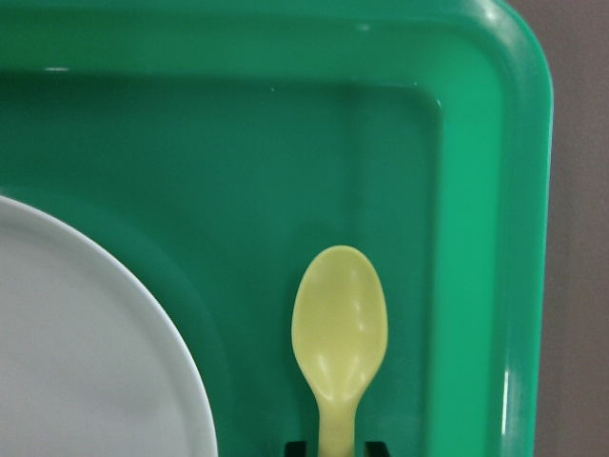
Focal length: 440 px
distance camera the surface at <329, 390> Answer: Roughly 146 millimeters.
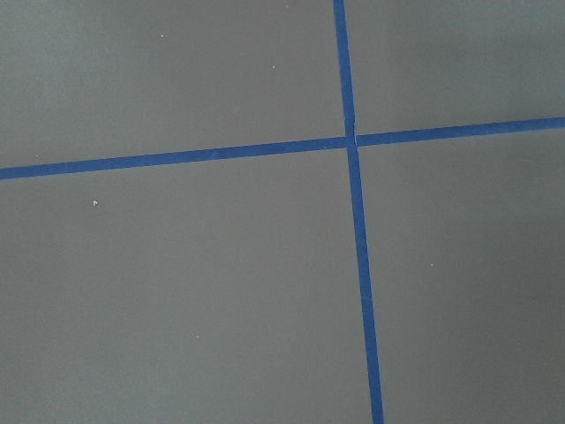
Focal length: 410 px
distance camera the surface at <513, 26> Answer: Roughly 369 millimeters.
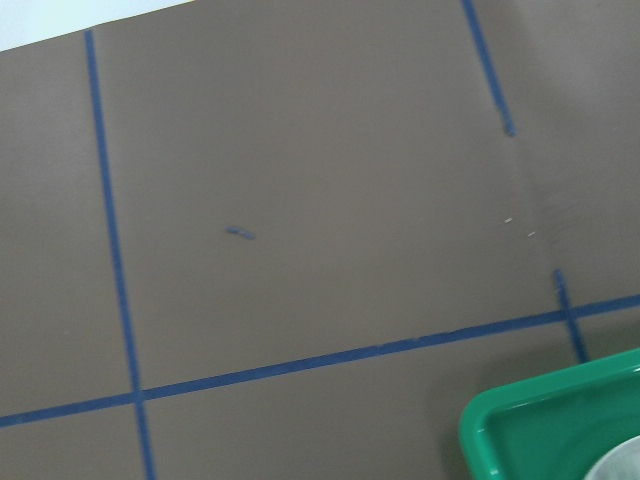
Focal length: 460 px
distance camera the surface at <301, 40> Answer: Roughly 479 millimeters.
